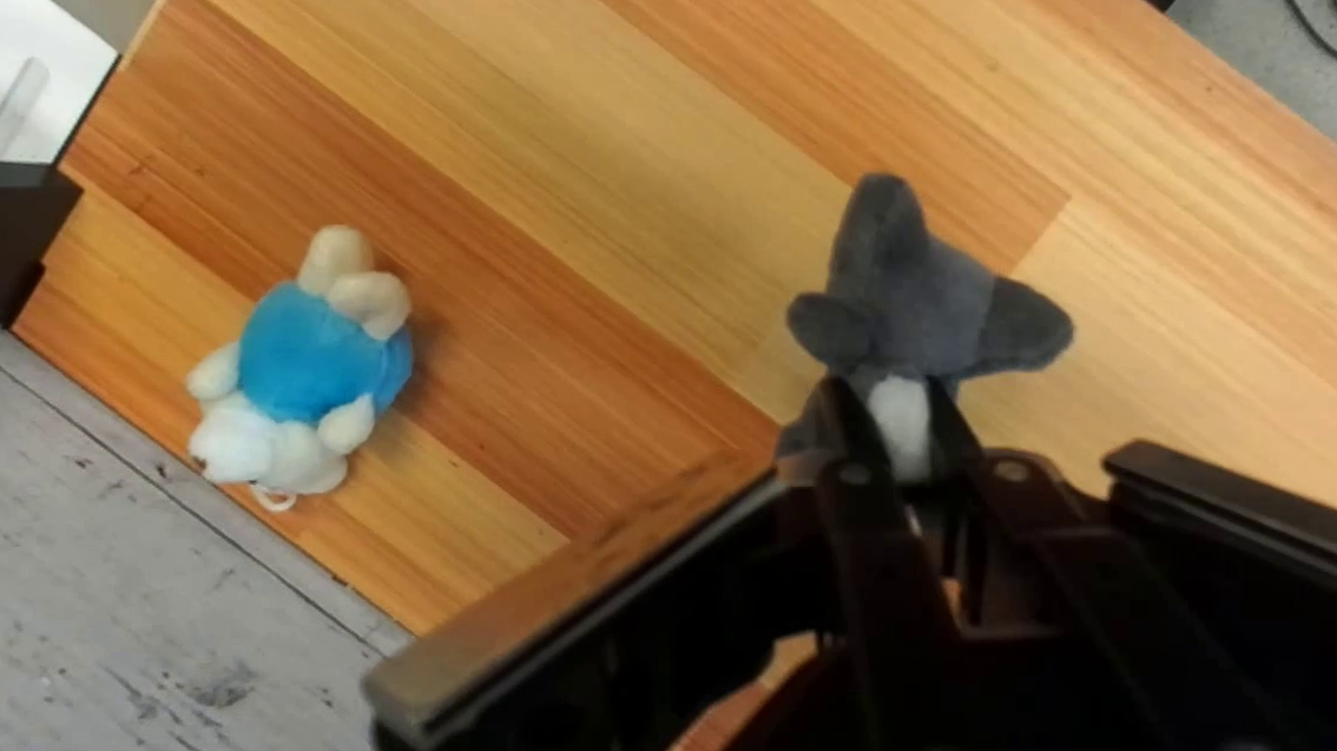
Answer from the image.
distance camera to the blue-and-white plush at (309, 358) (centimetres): 20.8
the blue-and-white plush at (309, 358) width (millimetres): 40
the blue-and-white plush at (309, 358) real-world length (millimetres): 67
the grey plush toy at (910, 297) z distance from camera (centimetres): 17.2
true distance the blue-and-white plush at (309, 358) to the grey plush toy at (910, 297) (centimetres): 14.3
